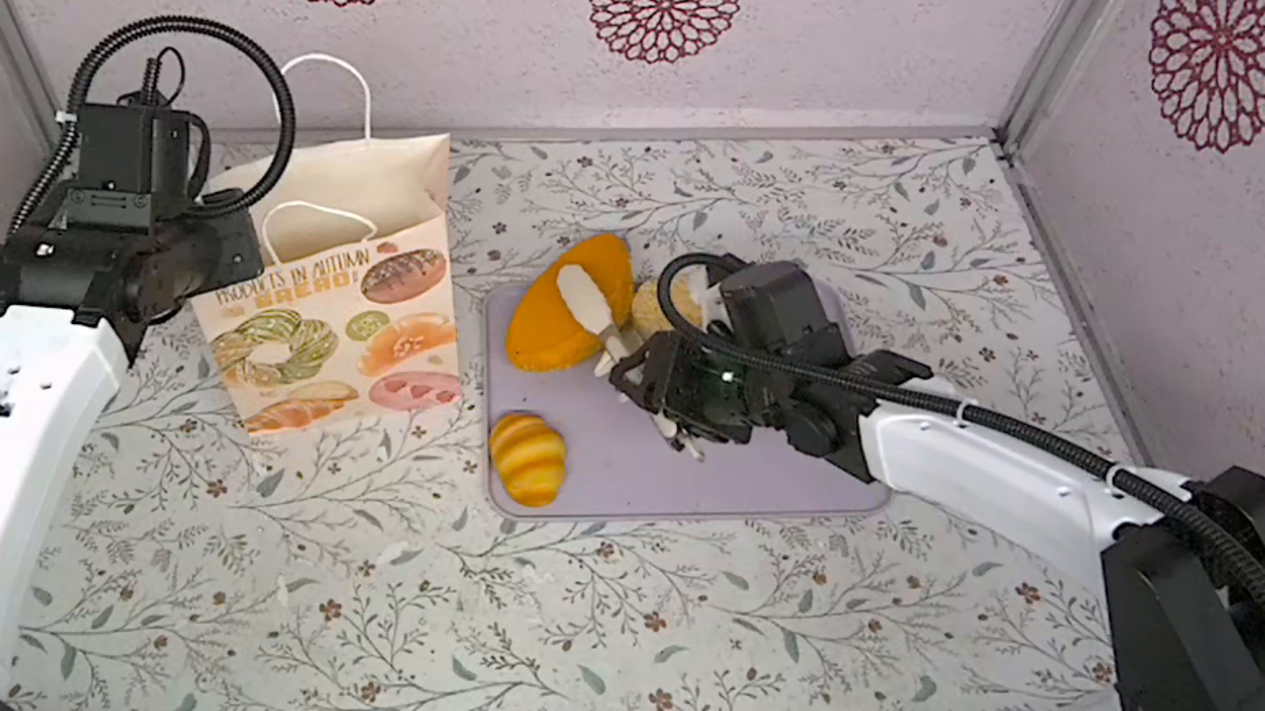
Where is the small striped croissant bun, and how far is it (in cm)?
(529, 451), 92.9 cm
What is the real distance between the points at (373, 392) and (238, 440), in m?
0.147
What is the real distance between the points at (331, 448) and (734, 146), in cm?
60.7
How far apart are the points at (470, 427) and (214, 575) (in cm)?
26.9
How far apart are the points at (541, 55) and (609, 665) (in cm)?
67.7
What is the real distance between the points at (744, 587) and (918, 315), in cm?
37.2
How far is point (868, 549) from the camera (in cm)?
91.5
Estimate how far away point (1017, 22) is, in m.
1.169
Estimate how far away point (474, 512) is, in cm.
93.3
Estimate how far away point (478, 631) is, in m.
0.868
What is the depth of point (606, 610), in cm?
87.8
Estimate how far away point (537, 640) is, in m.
0.859
